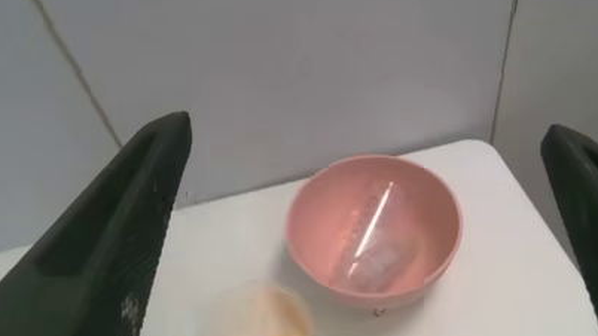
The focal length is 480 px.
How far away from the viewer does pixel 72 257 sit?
85 mm

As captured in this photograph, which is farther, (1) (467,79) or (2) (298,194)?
(1) (467,79)

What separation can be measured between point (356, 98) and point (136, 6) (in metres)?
0.222

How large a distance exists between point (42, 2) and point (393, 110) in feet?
1.090

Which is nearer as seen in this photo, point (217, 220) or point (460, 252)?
point (460, 252)

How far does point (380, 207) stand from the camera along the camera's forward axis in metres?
0.460

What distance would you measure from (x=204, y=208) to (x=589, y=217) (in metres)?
0.467

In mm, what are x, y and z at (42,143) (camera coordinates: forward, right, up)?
(454, -235, 23)

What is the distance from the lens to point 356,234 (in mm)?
462

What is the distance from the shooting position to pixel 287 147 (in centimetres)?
51.6

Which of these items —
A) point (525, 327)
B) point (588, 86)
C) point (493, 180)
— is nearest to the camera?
point (525, 327)

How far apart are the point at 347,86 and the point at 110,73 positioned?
0.709ft

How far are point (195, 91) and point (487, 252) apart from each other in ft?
1.006

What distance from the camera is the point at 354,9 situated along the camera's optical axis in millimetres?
418

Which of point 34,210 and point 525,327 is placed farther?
point 34,210

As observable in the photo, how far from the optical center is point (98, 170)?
48.8 centimetres

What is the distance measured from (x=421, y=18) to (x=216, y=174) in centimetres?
26.3

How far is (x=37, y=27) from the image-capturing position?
379mm

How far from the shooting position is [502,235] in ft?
1.472

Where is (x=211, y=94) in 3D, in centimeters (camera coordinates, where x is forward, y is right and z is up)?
(45.1, -8.0, 6.8)

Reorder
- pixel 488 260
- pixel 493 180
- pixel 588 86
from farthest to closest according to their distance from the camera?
pixel 588 86 > pixel 493 180 > pixel 488 260

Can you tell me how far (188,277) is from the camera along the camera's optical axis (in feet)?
1.564

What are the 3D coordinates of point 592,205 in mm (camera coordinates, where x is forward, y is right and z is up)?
(94, 59, -8)
